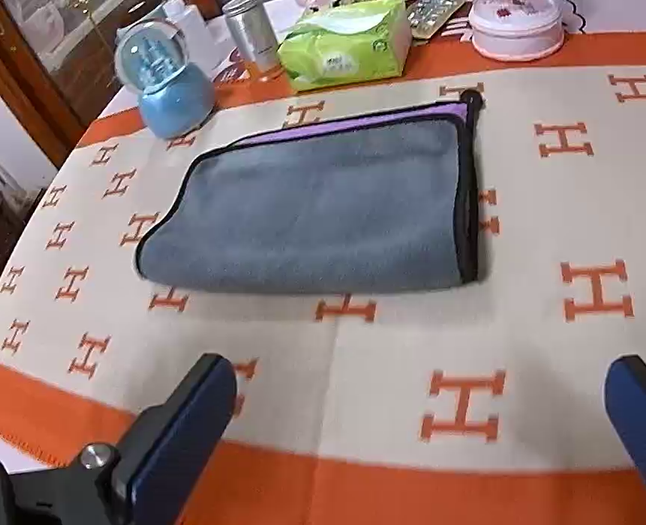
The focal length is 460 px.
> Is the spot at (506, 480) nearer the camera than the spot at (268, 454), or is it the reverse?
Of the spot at (506, 480) and the spot at (268, 454), the lower depth value goes to the spot at (506, 480).
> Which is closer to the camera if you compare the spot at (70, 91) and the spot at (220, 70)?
Between the spot at (220, 70) and the spot at (70, 91), the nearer to the camera turns out to be the spot at (220, 70).
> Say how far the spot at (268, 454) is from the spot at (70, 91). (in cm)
The vector from the spot at (268, 454) to the spot at (70, 91) has a length of 136.2 centimetres.
